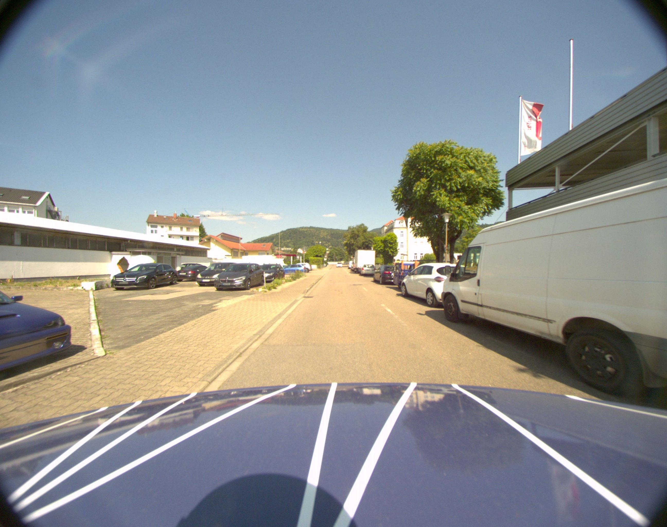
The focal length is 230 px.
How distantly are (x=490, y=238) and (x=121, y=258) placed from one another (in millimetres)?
24977

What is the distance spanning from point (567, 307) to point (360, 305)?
6608 mm

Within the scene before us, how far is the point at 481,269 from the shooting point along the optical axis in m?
4.80

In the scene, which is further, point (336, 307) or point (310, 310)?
point (336, 307)

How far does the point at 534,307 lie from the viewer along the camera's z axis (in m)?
3.53

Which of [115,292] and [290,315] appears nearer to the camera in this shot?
[290,315]

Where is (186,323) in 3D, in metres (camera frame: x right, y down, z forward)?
(-4.04, 1.55, 6.39)

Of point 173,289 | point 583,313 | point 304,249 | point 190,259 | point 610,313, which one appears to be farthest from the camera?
point 190,259

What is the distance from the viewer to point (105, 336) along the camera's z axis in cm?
545

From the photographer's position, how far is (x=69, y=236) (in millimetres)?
16102

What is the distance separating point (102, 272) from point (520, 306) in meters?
25.7

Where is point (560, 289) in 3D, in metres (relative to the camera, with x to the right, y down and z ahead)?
(3.03, 0.31, 3.14)

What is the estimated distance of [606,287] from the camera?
2643 mm

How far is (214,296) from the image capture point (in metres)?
11.4

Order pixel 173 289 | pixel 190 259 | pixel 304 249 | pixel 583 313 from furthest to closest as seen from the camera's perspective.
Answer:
pixel 190 259, pixel 304 249, pixel 173 289, pixel 583 313

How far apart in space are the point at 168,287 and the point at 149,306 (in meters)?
7.73

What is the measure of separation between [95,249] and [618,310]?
2628 cm

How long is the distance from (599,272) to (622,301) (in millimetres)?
383

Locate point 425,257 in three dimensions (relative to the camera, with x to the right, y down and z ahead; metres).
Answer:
(28.07, -2.73, 72.52)

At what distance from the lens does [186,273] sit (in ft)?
61.6

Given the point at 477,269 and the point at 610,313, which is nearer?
the point at 610,313

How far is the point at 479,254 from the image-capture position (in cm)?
503

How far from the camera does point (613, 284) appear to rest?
2.58 m
